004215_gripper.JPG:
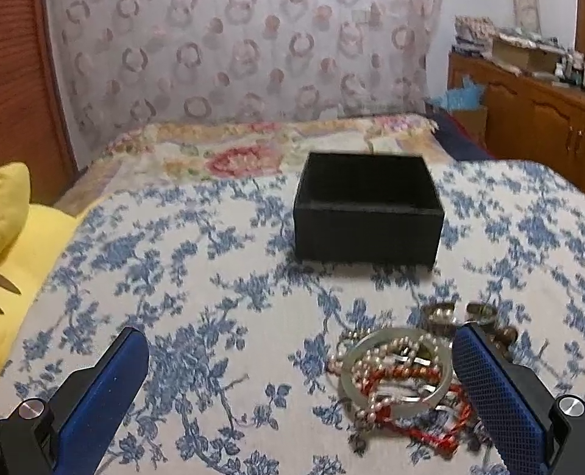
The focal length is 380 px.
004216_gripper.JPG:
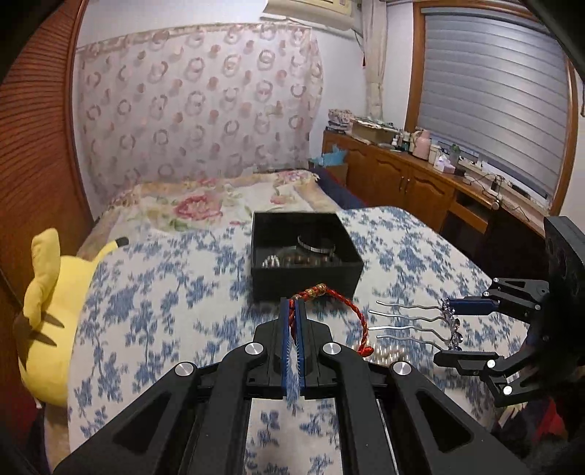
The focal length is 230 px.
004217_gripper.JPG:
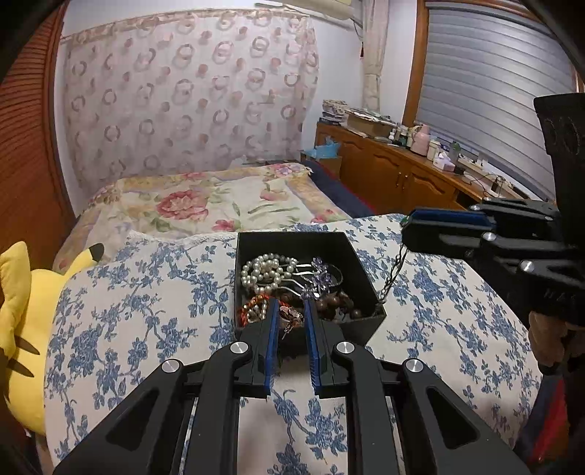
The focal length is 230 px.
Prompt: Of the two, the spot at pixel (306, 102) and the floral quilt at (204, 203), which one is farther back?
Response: The spot at pixel (306, 102).

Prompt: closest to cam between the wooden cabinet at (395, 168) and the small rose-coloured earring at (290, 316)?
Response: The small rose-coloured earring is nearer.

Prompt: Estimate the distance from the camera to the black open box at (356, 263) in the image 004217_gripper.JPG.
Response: The depth is 23.8 cm.

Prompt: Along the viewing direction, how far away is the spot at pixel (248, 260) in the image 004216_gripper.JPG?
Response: Close to 33.0 cm.

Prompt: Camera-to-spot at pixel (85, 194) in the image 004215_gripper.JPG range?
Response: Somewhere near 98.9 cm.

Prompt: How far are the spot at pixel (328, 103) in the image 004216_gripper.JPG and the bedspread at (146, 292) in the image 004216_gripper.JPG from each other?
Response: ~239.7 cm

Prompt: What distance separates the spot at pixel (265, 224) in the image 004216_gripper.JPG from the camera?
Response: The camera is 33.9 cm from the spot at pixel (265, 224) in the image 004216_gripper.JPG.

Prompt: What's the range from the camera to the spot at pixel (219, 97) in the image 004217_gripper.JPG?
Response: That's 149.8 cm.

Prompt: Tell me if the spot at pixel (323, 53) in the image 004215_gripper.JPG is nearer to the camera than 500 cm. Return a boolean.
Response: true

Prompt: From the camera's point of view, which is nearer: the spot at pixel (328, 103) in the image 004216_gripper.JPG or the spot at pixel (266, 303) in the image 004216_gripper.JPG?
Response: It's the spot at pixel (266, 303) in the image 004216_gripper.JPG.

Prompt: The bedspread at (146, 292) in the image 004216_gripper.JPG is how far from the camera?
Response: Around 25.6 cm.

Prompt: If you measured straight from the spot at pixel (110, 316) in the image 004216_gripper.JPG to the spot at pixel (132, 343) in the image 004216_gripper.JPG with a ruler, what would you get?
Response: Somewhere around 6.1 cm.

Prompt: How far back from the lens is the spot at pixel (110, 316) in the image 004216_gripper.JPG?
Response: The spot at pixel (110, 316) in the image 004216_gripper.JPG sits about 21.1 cm away.

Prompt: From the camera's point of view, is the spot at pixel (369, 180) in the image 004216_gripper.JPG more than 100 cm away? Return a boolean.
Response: true

